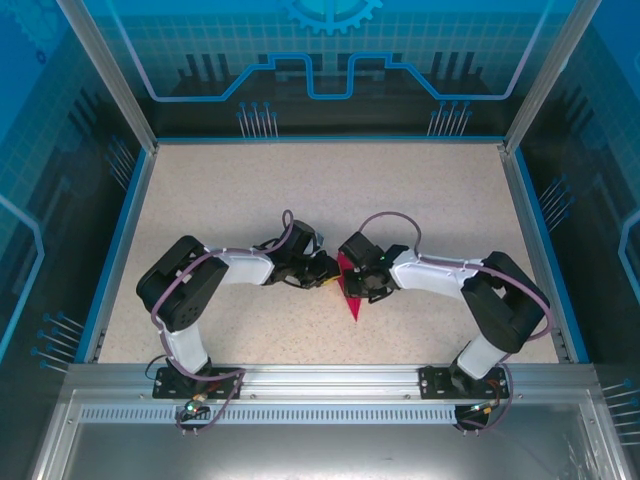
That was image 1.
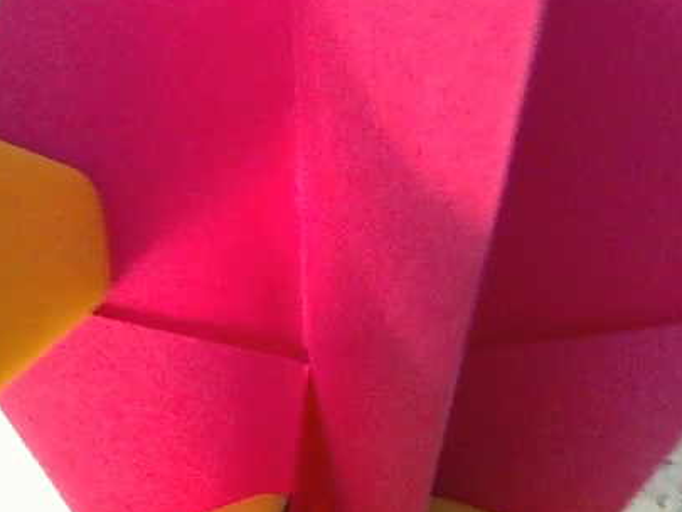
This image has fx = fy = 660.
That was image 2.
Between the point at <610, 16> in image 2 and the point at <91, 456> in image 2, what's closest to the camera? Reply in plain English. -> Weighing the point at <610, 16> in image 2 against the point at <91, 456> in image 2 for camera distance, the nearer is the point at <610, 16> in image 2.
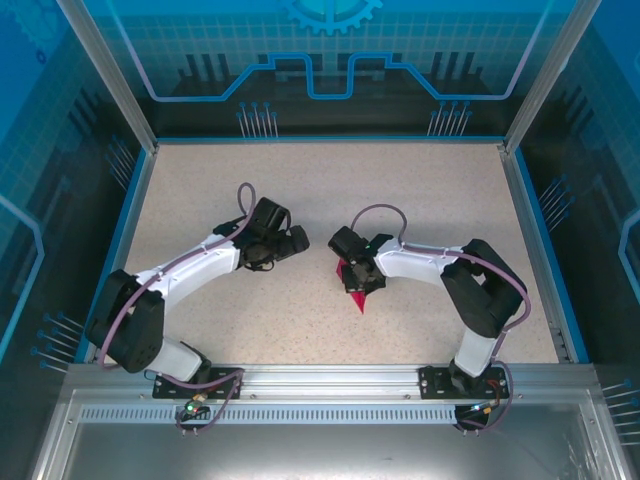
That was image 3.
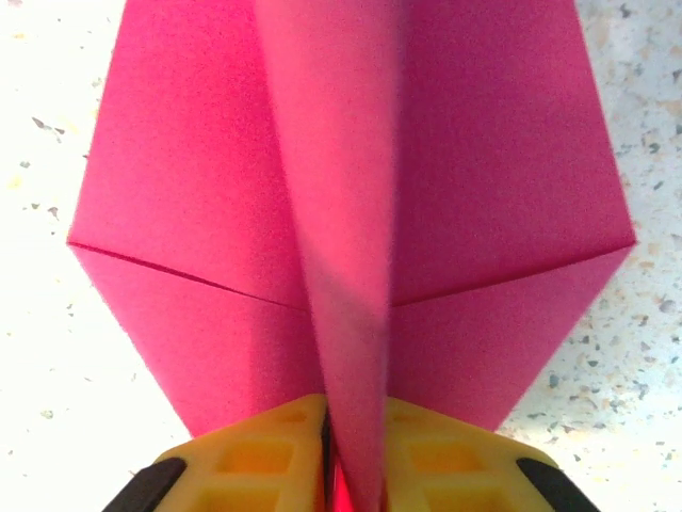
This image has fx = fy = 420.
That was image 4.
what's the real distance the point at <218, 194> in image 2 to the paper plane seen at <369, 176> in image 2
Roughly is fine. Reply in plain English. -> Measured point to point, the point at <218, 194> in image 2 and the paper plane seen at <369, 176> in image 2 are 0.03 m apart.
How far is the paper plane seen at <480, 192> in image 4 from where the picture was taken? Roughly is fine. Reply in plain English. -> The paper plane seen at <480, 192> in image 4 lies at roughly 0.08 m from the camera.
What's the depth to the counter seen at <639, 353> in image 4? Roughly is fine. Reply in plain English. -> From where the picture was taken, the counter seen at <639, 353> in image 4 is about 0.09 m away.
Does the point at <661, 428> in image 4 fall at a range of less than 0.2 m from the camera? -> Yes
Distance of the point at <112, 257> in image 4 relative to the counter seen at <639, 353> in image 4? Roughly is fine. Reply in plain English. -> Measured in 3D, the distance from the counter seen at <639, 353> in image 4 to the point at <112, 257> in image 4 is 0.11 m.
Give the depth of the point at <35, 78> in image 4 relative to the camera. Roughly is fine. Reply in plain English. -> As far as I can tell, the point at <35, 78> in image 4 is 0.08 m from the camera.
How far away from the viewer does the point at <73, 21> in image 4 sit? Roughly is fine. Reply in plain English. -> The point at <73, 21> in image 4 has a depth from the camera of 0.08 m.
